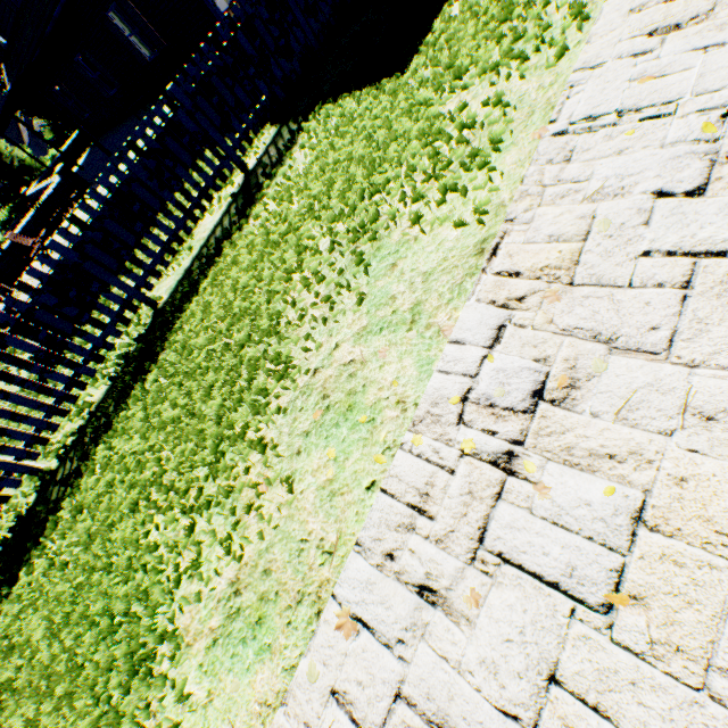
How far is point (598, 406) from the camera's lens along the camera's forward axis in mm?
1771

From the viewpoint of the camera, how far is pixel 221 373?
11.9ft

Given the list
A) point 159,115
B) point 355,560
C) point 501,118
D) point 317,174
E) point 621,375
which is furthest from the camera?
point 159,115

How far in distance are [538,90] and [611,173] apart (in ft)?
4.54

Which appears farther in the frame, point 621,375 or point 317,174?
point 317,174

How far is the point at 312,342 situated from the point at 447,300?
1238 millimetres

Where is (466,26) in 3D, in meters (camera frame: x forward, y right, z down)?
(4.12, 1.17, -3.82)

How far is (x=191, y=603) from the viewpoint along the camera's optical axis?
103 inches

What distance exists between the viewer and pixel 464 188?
2.97 metres

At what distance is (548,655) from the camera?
1475 millimetres

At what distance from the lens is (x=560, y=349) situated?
78.3 inches

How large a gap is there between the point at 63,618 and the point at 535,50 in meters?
6.63

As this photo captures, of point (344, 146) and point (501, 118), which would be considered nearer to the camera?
point (501, 118)

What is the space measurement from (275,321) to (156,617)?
2581 mm

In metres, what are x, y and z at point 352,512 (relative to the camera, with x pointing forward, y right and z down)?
(2.28, -0.07, 0.93)

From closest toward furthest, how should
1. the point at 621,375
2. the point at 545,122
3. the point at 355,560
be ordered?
the point at 621,375, the point at 355,560, the point at 545,122

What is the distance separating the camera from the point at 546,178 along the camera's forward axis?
256 cm

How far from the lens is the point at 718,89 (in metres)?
2.18

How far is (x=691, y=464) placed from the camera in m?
1.50

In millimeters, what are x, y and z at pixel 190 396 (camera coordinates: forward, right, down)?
(3729, -1777, 332)

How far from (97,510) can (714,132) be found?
5769 mm

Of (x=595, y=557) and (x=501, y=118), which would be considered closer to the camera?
(x=595, y=557)

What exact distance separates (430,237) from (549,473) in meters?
2.04
